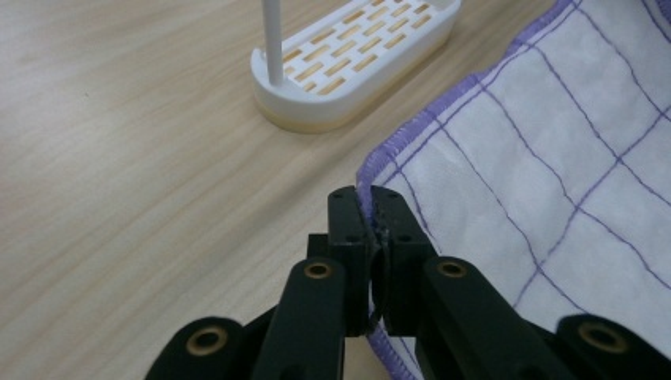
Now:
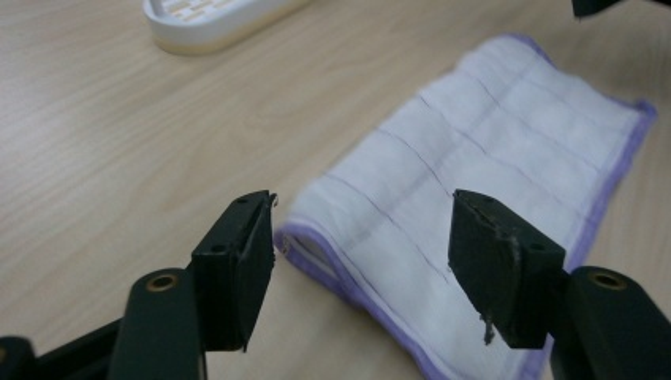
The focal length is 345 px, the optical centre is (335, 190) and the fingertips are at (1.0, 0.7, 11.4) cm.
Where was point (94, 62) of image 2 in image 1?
[185, 143]
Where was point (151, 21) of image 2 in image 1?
[263, 90]
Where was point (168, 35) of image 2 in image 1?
[287, 111]
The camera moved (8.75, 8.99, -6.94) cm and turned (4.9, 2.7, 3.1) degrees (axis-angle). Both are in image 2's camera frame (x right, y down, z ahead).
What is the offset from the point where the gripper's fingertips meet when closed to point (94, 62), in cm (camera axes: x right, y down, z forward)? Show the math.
Match in image 1: (185, 143)
Lens distortion: small
Without the rotation = (185, 143) rotated by (-4.9, -2.7, -3.1) degrees = (165, 181)
Parallax in y = 181 - 62 = 119 px
Pixels from centre = 181 - 190 = -9 px
Depth = (focal length × move down - pixels from centre × move ahead) / parallax = (345 × 8.99 - (-9) × (-6.94)) / 119 = (3101.55 - 62.46) / 119 = 3039.09 / 119 = 25.5 cm
Right of the camera ≈ -18.1 cm
Down from the camera ≈ -9.6 cm
Offset = (right, down, depth) - fingertips = (-18.1, -9.6, 25.5) - (1.0, 0.7, 11.4) = (-19.1, -10.3, 14.1) cm
Is that point where the fingertips would close? no
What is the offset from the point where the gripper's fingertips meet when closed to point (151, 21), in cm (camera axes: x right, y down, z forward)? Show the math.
Match in image 1: (263, 90)
Lens distortion: small
Without the rotation = (263, 90) rotated by (-4.9, -2.7, -3.1) degrees = (243, 125)
Parallax in y = 125 - 21 = 104 px
Pixels from centre = 125 - 190 = -65 px
Depth = (focal length × move down - pixels from centre × move ahead) / parallax = (345 × 8.99 - (-65) × (-6.94)) / 104 = (3101.55 - 451.1) / 104 = 2650.45 / 104 = 25.5 cm
Right of the camera ≈ -13.8 cm
Down from the camera ≈ -12.6 cm
Offset = (right, down, depth) - fingertips = (-13.8, -12.6, 25.5) - (1.0, 0.7, 11.4) = (-14.8, -13.3, 14.1) cm
Is that point where the fingertips would close? no
